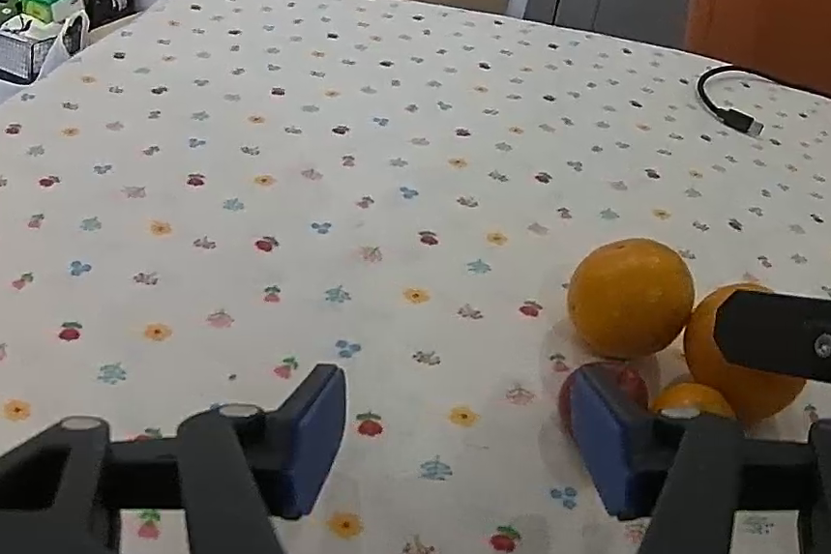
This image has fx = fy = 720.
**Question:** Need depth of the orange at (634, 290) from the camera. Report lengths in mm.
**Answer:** 205 mm.

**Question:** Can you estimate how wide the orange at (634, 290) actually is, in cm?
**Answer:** 3.9 cm.

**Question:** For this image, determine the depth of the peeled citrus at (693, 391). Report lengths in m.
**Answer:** 0.183 m.

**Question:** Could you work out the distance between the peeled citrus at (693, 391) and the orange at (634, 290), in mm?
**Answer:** 36 mm.

